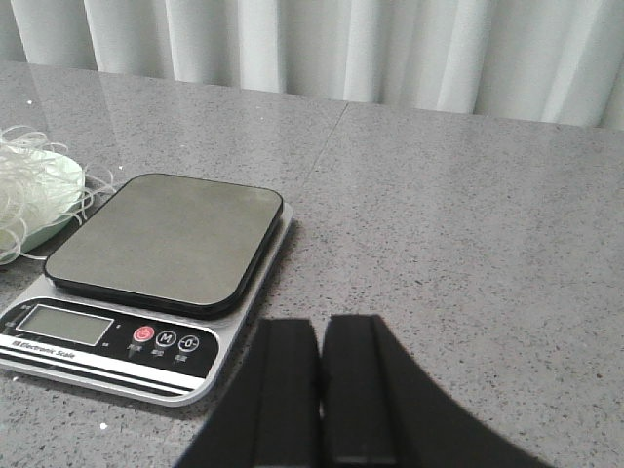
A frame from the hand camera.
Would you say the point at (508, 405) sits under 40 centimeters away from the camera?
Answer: Yes.
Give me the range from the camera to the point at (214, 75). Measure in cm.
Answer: 74.2 centimeters.
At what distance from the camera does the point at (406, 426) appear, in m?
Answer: 0.071 meters.
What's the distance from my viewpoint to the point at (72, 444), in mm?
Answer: 260 millimeters.
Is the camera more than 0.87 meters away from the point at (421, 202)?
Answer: No.
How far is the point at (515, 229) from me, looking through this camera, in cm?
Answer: 43.5 centimeters.
